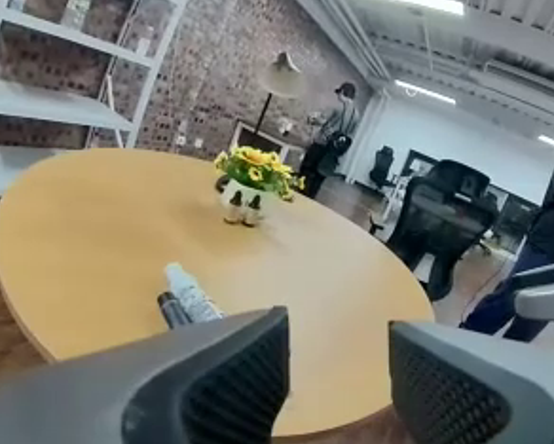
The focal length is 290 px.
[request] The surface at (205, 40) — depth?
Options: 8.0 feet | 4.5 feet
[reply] 8.0 feet
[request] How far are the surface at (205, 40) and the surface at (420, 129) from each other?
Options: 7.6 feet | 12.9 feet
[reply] 12.9 feet
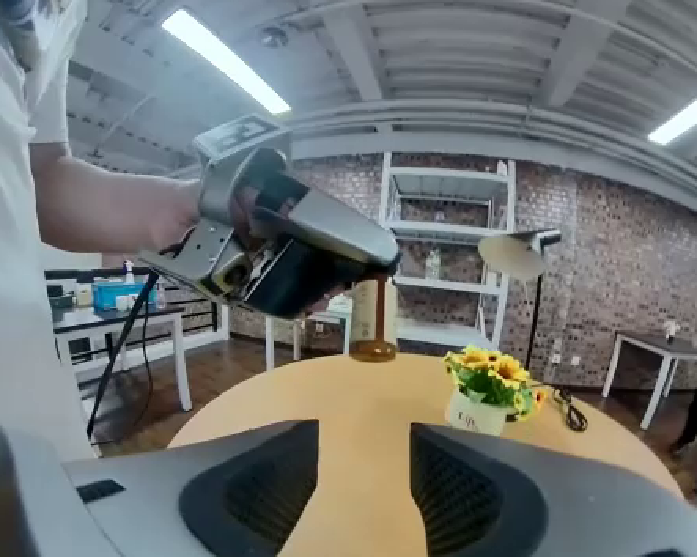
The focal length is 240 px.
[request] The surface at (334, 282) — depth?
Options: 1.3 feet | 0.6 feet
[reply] 0.6 feet
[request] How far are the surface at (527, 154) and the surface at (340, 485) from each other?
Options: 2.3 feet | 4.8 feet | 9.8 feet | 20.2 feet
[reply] 9.8 feet
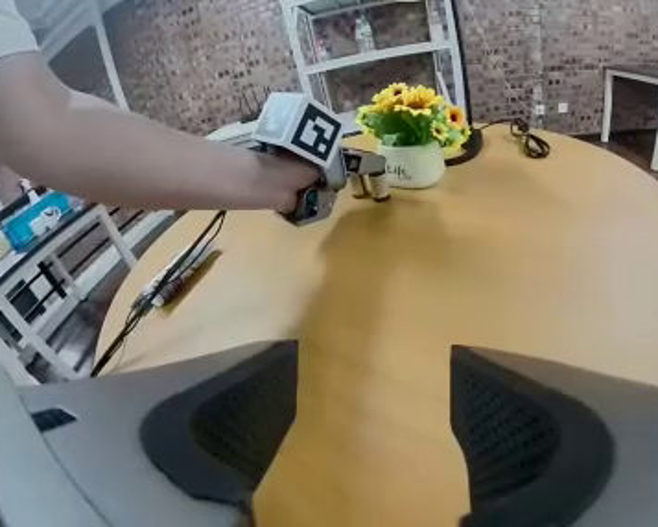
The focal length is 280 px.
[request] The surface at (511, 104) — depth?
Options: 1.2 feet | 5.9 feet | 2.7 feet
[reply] 5.9 feet
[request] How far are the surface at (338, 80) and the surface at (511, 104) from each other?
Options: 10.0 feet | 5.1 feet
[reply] 5.1 feet
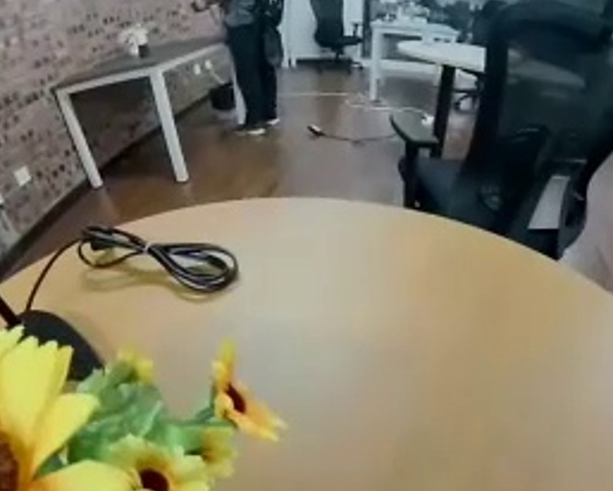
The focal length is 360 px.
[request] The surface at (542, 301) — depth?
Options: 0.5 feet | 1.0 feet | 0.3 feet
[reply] 1.0 feet
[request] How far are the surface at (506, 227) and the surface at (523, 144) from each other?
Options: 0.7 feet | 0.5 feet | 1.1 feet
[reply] 0.7 feet
